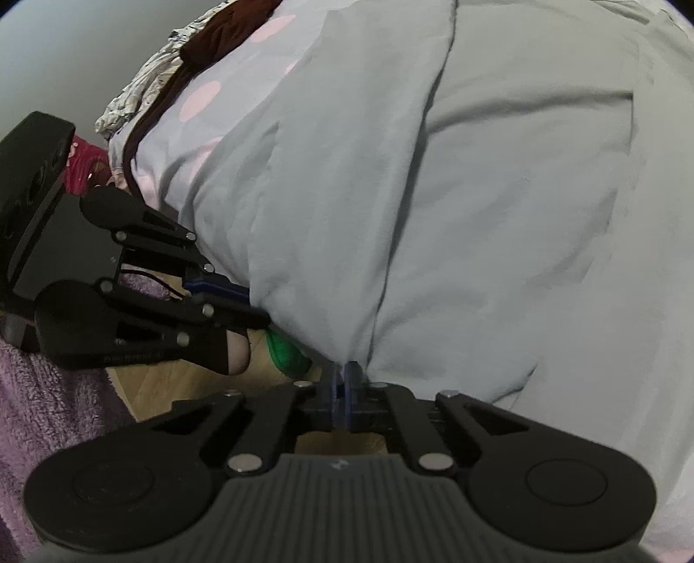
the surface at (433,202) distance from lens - 16.4 cm.
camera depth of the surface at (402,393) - 9.8 cm.
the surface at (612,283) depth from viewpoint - 11.3 cm.
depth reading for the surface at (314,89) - 23.2 cm.
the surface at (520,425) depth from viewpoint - 6.4 cm.
